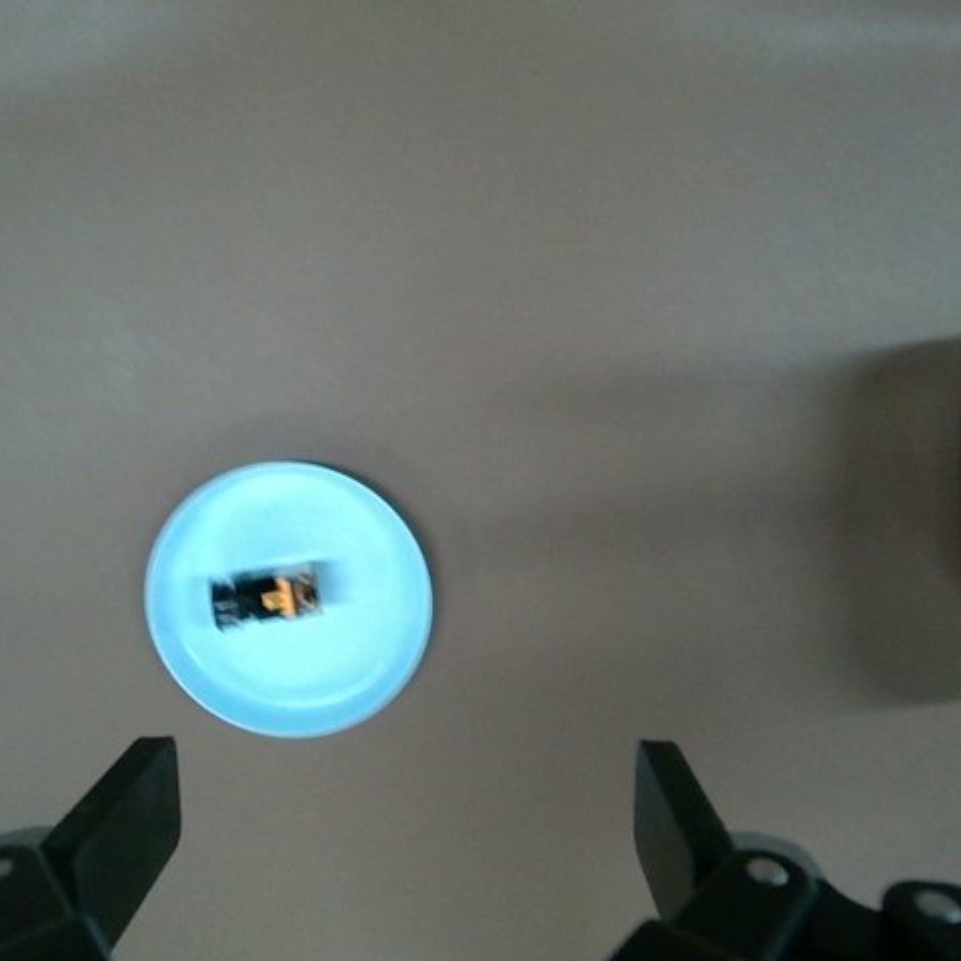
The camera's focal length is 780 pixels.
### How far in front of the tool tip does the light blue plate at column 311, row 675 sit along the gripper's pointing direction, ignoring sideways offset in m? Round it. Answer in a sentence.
Along where the gripper points, the separation between its tips and the light blue plate is 0.36 metres.

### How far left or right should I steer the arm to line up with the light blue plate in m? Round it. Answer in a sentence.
The left-right offset of the light blue plate with respect to the end effector is 0.09 metres left.

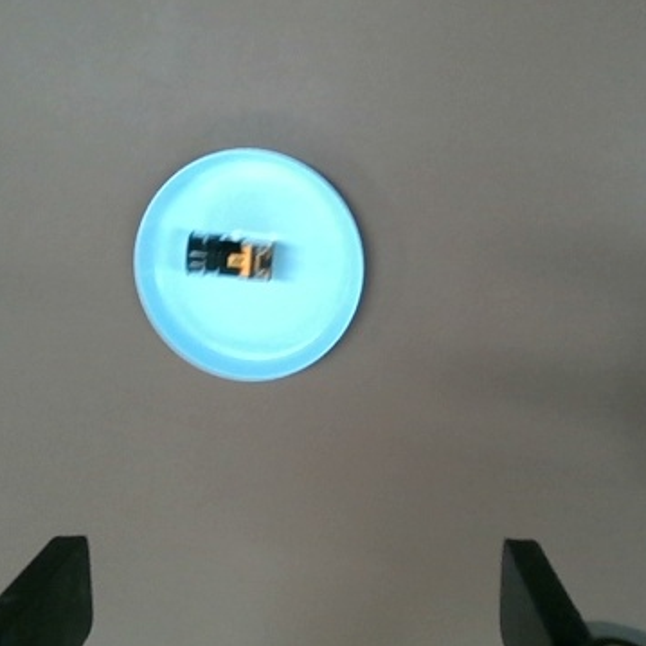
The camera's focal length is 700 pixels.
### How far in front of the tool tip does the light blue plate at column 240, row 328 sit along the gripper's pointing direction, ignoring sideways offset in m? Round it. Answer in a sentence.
Along where the gripper points, the separation between its tips and the light blue plate is 0.42 metres.

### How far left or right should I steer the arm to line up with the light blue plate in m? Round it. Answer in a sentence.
The left-right offset of the light blue plate with respect to the end effector is 0.07 metres left.

